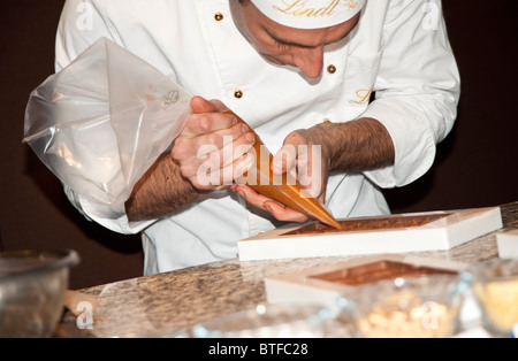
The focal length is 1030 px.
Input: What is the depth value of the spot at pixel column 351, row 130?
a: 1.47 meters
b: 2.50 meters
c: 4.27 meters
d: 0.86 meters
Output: a: 1.47 meters
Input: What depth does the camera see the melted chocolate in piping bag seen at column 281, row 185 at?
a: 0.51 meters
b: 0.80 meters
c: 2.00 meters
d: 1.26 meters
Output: d: 1.26 meters
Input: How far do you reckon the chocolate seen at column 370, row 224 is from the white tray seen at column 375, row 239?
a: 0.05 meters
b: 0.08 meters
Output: b: 0.08 meters
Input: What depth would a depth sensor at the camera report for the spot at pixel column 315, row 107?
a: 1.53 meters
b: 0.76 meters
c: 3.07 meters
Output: a: 1.53 meters
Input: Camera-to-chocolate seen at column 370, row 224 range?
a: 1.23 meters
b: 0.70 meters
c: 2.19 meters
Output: a: 1.23 meters
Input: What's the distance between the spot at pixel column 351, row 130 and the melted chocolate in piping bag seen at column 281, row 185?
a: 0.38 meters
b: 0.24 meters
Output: b: 0.24 meters
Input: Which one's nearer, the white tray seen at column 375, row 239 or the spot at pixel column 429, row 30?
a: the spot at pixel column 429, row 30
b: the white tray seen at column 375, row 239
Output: b: the white tray seen at column 375, row 239
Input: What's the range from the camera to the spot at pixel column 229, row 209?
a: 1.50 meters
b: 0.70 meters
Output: a: 1.50 meters
